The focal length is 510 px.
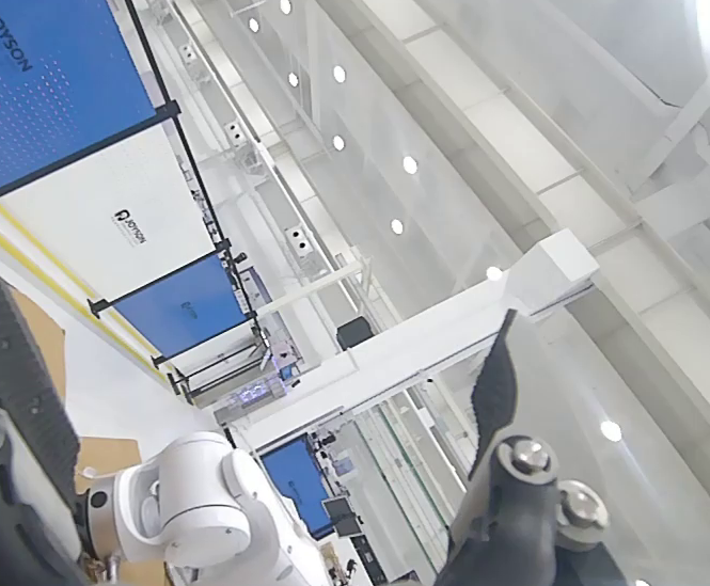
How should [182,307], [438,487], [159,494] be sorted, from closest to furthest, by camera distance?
[159,494], [182,307], [438,487]

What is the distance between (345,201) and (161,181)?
497.0 cm

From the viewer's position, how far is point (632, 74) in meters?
4.63

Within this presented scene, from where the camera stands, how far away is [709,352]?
197.21 inches

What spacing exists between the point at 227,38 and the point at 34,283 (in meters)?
6.40

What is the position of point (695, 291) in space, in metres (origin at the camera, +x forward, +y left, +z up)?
(5.192, -3.092, 0.008)

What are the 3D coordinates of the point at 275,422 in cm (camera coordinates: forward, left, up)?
(551.9, 84.5, -141.1)

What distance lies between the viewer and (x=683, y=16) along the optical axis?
4085 mm

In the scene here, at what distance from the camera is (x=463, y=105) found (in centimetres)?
564.6

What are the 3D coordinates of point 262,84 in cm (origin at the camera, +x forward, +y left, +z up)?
(780.5, 141.7, 324.6)

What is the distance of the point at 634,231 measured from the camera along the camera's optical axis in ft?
17.57

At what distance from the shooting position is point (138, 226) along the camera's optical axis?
118.11 inches

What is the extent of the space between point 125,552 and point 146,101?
8.015 feet

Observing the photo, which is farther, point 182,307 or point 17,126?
point 182,307

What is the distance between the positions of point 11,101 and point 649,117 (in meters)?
4.87

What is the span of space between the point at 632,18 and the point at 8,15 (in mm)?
4575

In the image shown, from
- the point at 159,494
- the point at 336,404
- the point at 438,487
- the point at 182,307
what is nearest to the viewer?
the point at 159,494

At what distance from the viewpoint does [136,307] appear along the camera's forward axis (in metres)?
3.68

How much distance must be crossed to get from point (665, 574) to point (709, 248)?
3.20 meters

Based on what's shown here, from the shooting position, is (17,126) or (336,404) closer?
(17,126)

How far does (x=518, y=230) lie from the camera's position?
6.02 metres

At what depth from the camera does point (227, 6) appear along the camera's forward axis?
7.82 m

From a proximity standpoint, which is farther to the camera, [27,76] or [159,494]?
[27,76]
